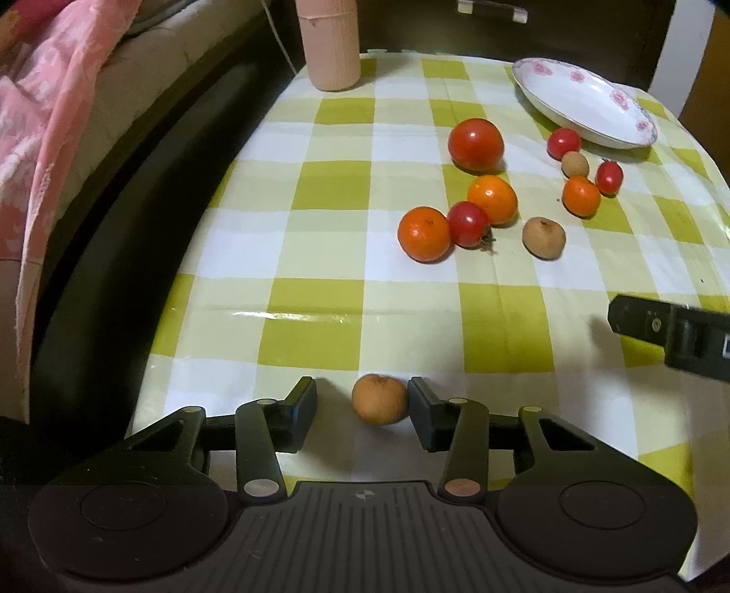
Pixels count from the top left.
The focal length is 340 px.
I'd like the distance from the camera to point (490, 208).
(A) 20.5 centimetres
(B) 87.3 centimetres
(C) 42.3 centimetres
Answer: A
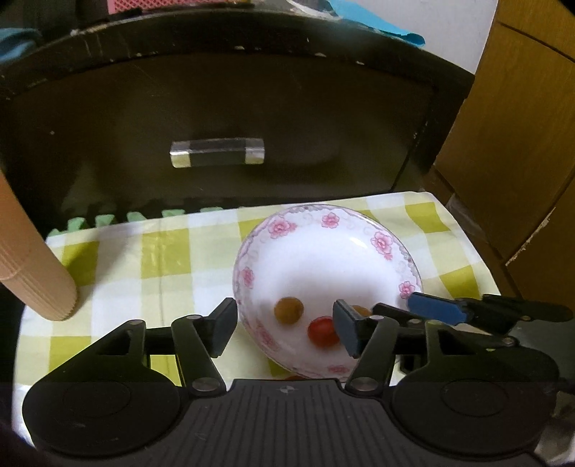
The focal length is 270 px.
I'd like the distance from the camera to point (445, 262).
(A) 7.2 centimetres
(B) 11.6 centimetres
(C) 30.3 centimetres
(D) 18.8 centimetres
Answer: C
